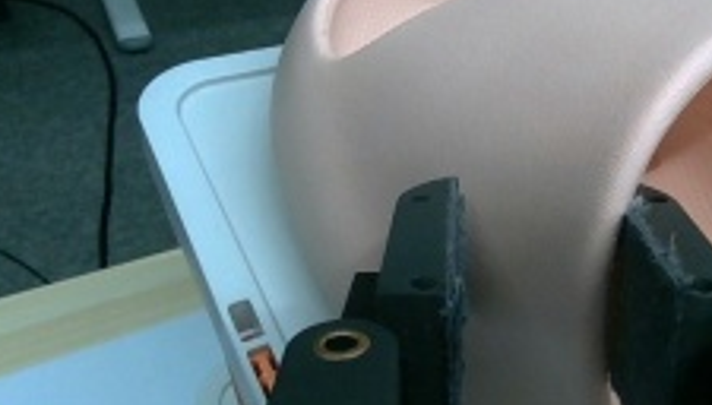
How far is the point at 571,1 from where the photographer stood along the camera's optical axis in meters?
0.103

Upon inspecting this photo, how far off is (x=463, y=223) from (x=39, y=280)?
4.001ft

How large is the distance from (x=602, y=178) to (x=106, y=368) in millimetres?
291

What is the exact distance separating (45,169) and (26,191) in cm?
5.8

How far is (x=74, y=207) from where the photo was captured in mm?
1308

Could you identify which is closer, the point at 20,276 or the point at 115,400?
the point at 115,400

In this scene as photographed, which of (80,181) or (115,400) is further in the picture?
(80,181)

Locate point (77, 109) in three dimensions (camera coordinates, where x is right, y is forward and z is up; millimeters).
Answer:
(-545, 1480, 188)

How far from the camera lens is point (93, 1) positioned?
1745 mm

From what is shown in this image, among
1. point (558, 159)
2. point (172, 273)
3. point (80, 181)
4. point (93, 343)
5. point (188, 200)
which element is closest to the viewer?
point (558, 159)

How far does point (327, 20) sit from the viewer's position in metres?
0.168

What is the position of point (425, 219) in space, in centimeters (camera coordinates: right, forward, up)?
(0.9, 8.8, -0.2)

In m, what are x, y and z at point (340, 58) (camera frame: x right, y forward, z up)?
(-0.003, 0.147, 0.030)

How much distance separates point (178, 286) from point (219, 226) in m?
0.226

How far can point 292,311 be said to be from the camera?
142 millimetres

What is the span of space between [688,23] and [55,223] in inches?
51.88

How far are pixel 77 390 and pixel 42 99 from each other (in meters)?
1.306

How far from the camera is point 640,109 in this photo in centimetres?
7.9

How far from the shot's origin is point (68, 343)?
1.140 feet

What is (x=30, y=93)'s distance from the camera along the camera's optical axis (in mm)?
1498

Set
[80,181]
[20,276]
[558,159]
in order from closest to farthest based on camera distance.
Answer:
[558,159]
[20,276]
[80,181]

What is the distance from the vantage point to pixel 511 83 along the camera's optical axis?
0.316ft

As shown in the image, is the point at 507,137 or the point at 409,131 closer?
the point at 507,137
